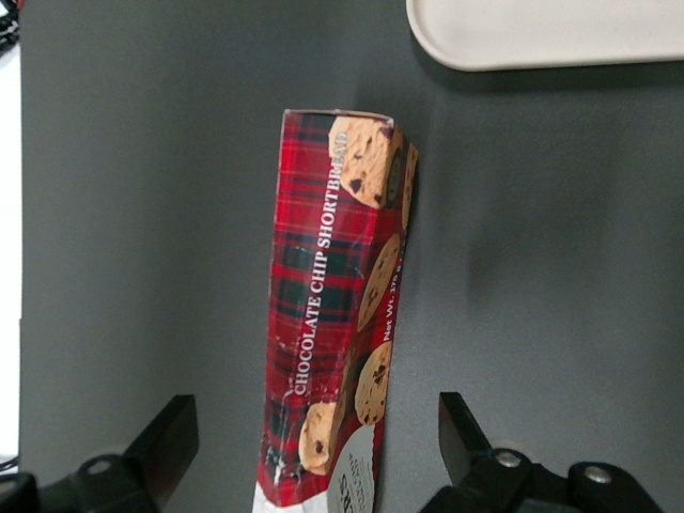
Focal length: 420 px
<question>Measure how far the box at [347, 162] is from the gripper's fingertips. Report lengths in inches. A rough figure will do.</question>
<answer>4</answer>
